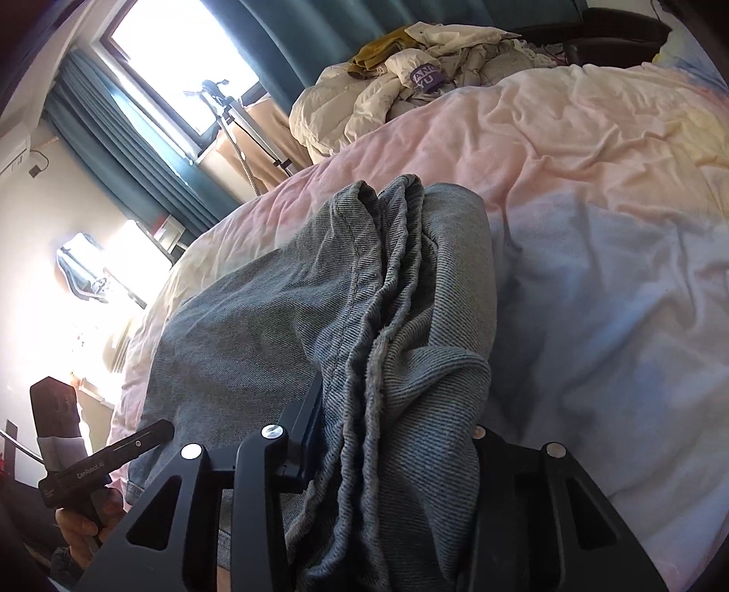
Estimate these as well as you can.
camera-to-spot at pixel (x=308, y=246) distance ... 18.4 centimeters.
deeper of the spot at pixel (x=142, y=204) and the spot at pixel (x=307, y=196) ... The spot at pixel (x=142, y=204).
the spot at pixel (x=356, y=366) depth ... 8.6 centimeters.
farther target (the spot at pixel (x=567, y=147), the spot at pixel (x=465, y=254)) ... The spot at pixel (x=567, y=147).
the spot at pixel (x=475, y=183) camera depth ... 21.2 centimeters.
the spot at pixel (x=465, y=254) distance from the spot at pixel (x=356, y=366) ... 6.4 centimeters.
